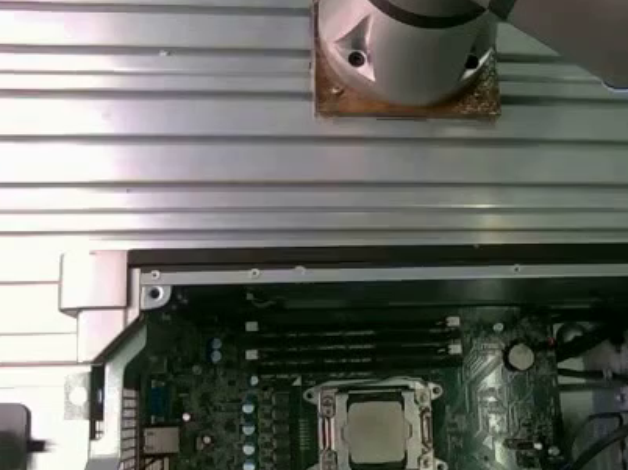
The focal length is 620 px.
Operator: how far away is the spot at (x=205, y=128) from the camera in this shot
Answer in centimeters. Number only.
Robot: 51.3
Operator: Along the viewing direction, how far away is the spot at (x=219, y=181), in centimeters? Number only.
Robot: 49.7
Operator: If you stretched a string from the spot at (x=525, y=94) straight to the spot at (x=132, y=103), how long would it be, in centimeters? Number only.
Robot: 32.1
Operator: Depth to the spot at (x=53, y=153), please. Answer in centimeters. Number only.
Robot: 50.4
